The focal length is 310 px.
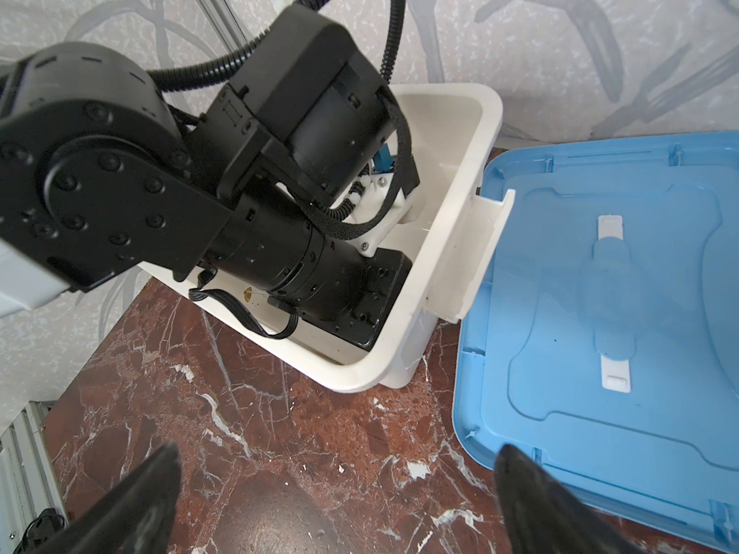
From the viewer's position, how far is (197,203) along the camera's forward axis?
0.367 feet

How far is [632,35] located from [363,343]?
1.206 feet

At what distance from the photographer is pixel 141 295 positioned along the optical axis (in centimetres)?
53.1

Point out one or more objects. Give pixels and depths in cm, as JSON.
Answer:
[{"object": "blue lid", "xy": [620, 336], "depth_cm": 30.3}, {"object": "bare bench", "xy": [285, 432], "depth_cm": 35.3}]

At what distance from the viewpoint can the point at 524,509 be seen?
0.083m

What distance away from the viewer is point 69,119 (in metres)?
0.081

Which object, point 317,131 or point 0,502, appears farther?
point 0,502

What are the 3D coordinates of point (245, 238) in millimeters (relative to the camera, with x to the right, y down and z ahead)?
(-62, -18, 148)

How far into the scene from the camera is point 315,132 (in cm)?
13.9

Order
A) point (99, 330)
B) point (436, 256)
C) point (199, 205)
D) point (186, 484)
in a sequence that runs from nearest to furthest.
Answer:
point (199, 205) → point (436, 256) → point (186, 484) → point (99, 330)

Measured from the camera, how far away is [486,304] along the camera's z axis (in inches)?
13.58

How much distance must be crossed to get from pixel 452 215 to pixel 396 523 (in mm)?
263

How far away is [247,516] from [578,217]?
466 mm

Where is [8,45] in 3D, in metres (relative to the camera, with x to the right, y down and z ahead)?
(-0.476, -0.288, 0.359)

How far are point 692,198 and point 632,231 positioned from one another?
0.185 ft

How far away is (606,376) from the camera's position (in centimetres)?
29.3

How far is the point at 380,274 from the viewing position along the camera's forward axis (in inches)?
8.53

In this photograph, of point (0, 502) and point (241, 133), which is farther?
point (0, 502)
